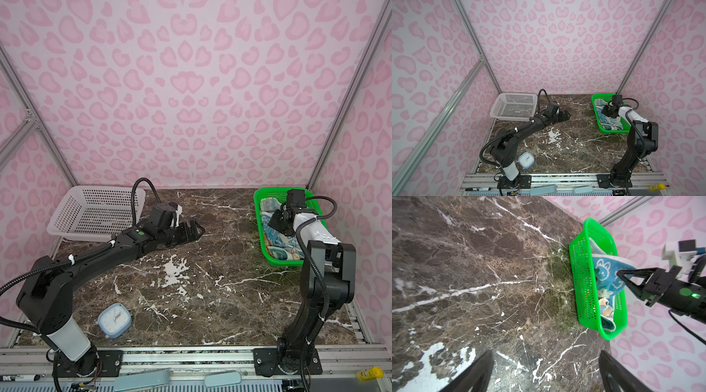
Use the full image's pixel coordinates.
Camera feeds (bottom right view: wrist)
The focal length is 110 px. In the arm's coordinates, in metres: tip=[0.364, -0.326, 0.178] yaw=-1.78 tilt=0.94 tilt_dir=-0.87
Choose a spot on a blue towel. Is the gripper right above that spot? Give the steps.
Blue towel: pixel (602, 275)
Going straight down, the gripper lands at: (489, 337)
Error right in the image ≈ 0.288 m
Error up in the image ≈ 0.159 m
Image right, in the arm's axes = (cos(yaw), sin(yaw)) = (cos(-1.78), sin(-1.78)) = (-0.208, -0.978)
Image up, in the arm's axes = (-sin(yaw), cos(yaw)) = (0.978, -0.208)
Move = error right × image right + error up × image up = 0.288 × (-0.208, -0.978) + 0.159 × (0.978, -0.208) = (0.096, -0.315) m
New position = tip + move = (0.364, -0.326) + (0.096, -0.315) = (0.460, -0.641) m
Distance to move = √(0.096² + (-0.315)²) = 0.329 m
Lined up (within 0.02 m)? 0.329 ≥ 0.02, so no
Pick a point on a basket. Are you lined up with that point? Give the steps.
Basket: pixel (580, 281)
Going straight down, the gripper lands at: (489, 337)
Error right in the image ≈ 0.257 m
Error up in the image ≈ 0.152 m
Image right, in the arm's axes = (cos(yaw), sin(yaw)) = (cos(-1.78), sin(-1.78)) = (-0.208, -0.978)
Image up, in the arm's axes = (-sin(yaw), cos(yaw)) = (0.978, -0.208)
Move = error right × image right + error up × image up = 0.257 × (-0.208, -0.978) + 0.152 × (0.978, -0.208) = (0.095, -0.283) m
New position = tip + move = (0.364, -0.326) + (0.095, -0.283) = (0.459, -0.609) m
Distance to move = √(0.095² + (-0.283)²) = 0.299 m
Lined up (within 0.02 m)? 0.299 ≥ 0.02, so no
